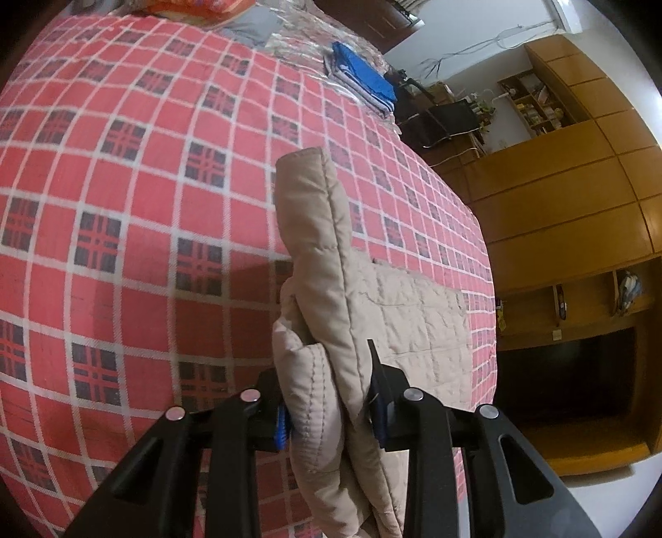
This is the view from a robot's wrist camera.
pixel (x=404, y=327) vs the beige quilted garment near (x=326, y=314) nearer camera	The beige quilted garment near (x=326, y=314)
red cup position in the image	Not found
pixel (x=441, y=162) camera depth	73.8 inches
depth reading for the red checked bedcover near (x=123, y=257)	5.8 inches
